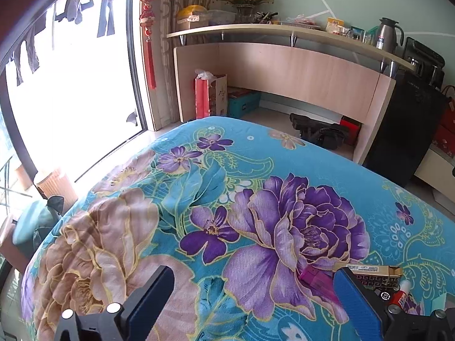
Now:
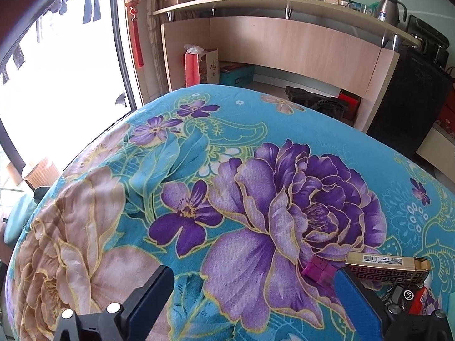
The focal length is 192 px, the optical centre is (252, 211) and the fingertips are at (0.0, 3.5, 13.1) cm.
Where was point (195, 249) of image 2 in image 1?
[218, 258]
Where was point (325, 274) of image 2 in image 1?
[316, 278]
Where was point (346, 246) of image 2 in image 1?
[335, 259]
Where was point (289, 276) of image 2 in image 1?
[289, 280]
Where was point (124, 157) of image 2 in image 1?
[154, 181]
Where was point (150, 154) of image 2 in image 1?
[177, 181]
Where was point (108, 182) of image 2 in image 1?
[141, 202]
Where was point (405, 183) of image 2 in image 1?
[389, 207]
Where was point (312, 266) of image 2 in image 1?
[306, 272]
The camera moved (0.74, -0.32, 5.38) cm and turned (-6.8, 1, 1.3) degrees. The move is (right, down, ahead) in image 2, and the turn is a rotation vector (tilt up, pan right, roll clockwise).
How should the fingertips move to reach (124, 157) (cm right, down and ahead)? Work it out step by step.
Match in image 1: (154, 181)
Lens distortion: too large to triangulate
Depth by eye ≈ 19.0 cm
Right of the camera ≈ -15.6 cm
Down from the camera ≈ -6.6 cm
From the fingertips = (right, down, depth) - fingertips = (-15.6, -6.6, 19.0) - (0.0, 3.5, 13.1) = (-15.6, -10.1, 5.9) cm
Between the fingers? no
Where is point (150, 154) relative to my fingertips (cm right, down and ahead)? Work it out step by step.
Match in image 1: (177, 181)
Lens distortion: too large to triangulate
Depth by eye ≈ 20.1 cm
Right of the camera ≈ -12.3 cm
Down from the camera ≈ -6.8 cm
From the fingertips = (right, down, depth) - fingertips = (-12.3, -6.8, 20.1) - (0.0, 3.5, 13.1) = (-12.3, -10.3, 7.0) cm
Between the fingers? no
